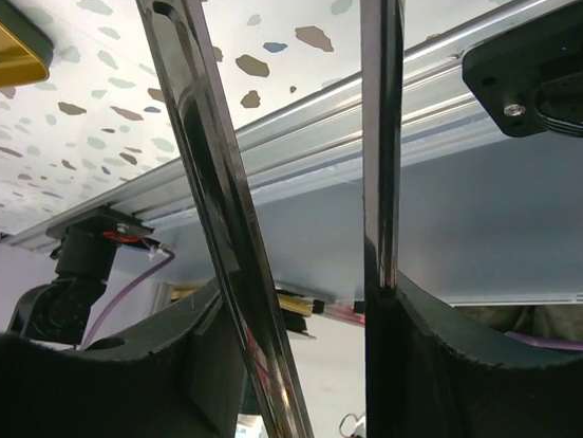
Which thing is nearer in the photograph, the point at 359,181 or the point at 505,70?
the point at 505,70

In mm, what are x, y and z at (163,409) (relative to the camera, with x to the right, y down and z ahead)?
(-19, 28, 62)

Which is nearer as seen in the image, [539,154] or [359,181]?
[539,154]

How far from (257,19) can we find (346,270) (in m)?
0.441

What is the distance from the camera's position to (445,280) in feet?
1.834

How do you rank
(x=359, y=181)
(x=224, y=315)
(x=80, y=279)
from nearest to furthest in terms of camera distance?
(x=224, y=315), (x=359, y=181), (x=80, y=279)

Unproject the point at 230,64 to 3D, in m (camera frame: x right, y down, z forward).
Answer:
(-0.032, -0.082, 0.222)

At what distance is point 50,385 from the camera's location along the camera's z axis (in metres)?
0.042

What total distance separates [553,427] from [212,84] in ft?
0.217

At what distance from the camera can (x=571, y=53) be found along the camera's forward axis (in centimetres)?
16.9

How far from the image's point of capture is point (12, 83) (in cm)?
24.3

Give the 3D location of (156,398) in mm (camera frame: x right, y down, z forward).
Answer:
(-19, 25, 59)

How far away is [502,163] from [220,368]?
239 millimetres

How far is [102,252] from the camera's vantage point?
535mm

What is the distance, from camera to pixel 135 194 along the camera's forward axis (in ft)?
1.402

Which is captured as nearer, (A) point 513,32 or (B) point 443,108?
(A) point 513,32

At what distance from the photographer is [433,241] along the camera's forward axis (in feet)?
1.389

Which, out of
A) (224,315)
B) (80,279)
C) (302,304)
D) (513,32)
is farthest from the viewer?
(302,304)

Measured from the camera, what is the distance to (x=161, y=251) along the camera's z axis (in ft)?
2.009

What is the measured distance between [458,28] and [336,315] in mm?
765

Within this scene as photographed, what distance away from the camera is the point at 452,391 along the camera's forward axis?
0.197ft

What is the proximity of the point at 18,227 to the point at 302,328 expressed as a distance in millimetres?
541

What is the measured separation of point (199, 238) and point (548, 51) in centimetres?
45.1
